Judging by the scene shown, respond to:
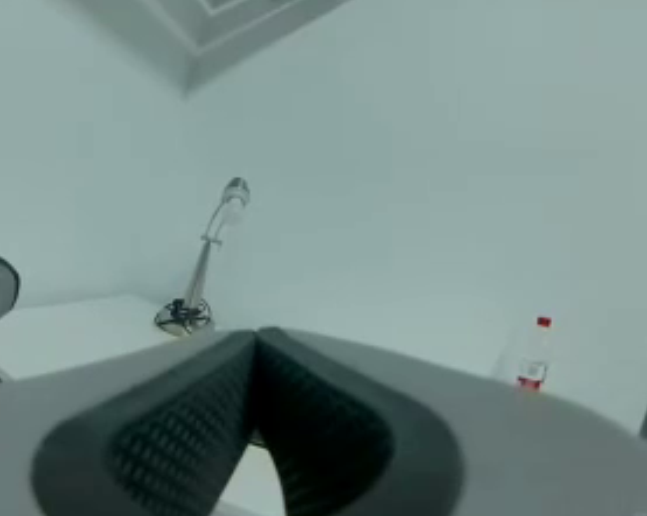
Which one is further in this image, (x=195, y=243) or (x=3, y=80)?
(x=195, y=243)

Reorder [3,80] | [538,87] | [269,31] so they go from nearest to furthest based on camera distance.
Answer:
1. [3,80]
2. [538,87]
3. [269,31]

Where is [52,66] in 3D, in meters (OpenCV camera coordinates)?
(-0.582, -0.389, 0.539)

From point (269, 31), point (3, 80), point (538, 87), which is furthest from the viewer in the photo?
point (269, 31)

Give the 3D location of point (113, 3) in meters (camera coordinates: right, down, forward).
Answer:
(-0.522, -0.628, 0.630)

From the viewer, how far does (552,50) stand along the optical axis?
0.894 metres

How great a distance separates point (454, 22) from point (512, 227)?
637 mm

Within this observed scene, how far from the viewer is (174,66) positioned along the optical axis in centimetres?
95.1

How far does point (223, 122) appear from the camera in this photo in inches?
40.46

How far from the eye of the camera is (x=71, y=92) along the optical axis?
24.08 inches

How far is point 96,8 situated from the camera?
58.8cm

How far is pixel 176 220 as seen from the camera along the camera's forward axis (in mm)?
1044

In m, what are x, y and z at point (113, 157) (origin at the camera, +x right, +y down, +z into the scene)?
(-0.561, -0.249, 0.810)

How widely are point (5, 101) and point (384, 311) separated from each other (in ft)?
3.310

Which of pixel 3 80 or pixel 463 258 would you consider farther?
pixel 463 258

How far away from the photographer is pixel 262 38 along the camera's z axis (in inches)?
39.84

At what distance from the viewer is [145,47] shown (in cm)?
79.9

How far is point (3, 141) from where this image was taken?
492mm

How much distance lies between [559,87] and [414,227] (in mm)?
603

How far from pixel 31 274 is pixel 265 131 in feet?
2.455

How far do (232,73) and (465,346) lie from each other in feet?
3.494

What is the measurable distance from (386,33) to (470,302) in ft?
2.664

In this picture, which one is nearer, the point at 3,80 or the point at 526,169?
the point at 3,80
